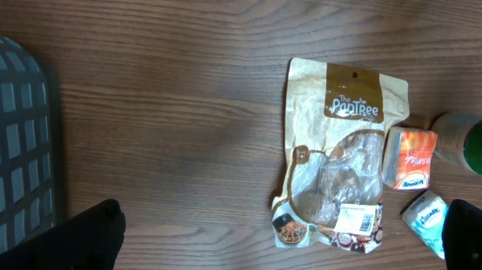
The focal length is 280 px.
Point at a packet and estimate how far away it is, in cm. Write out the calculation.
Location: (346, 100)
Edges: (330, 244), (351, 67)
Apparent size = √((351 - 330)² + (244 - 67)²) = 178 px
Physical size ≈ 21.4 cm
Distance = focal length · physical size / apparent size = 280 · 21.4 / 178 = 33.7 cm
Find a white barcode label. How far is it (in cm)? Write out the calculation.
Location: (356, 217)
Edges: (353, 233), (356, 205)
Apparent size = √((356 - 353)² + (233 - 205)²) = 28 px
Physical size ≈ 3.5 cm
Distance = focal length · physical size / apparent size = 280 · 3.5 / 28 = 35.0 cm
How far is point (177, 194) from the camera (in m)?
0.340
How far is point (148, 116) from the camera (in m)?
0.324
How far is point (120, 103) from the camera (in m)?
0.318
